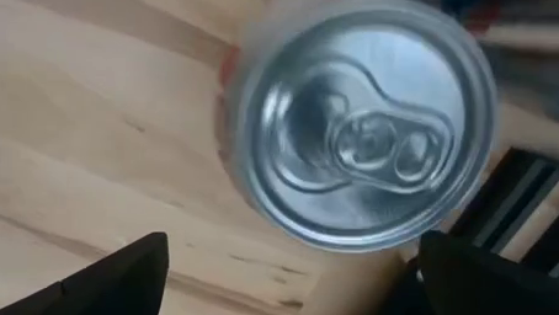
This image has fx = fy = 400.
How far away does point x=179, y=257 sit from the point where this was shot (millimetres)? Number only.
232
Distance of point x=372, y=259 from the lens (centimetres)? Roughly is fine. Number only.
24
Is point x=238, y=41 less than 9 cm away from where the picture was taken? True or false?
false
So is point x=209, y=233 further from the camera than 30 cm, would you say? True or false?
false
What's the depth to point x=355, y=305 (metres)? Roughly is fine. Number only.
0.25
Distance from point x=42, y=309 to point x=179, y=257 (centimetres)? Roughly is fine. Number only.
18
